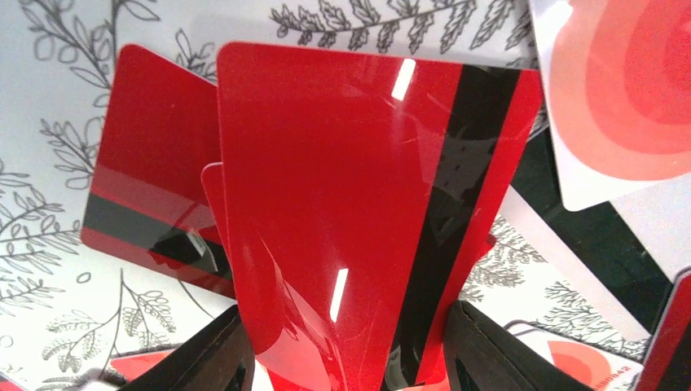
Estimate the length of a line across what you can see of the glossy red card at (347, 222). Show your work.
True span ≈ 5.6 cm
Opposite edges: (227, 211), (486, 235)
Span in pixels = √((486 - 227)² + (235 - 211)²) = 260 px
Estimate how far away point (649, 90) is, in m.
0.061
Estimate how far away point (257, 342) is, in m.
0.096
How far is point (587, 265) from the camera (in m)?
0.087
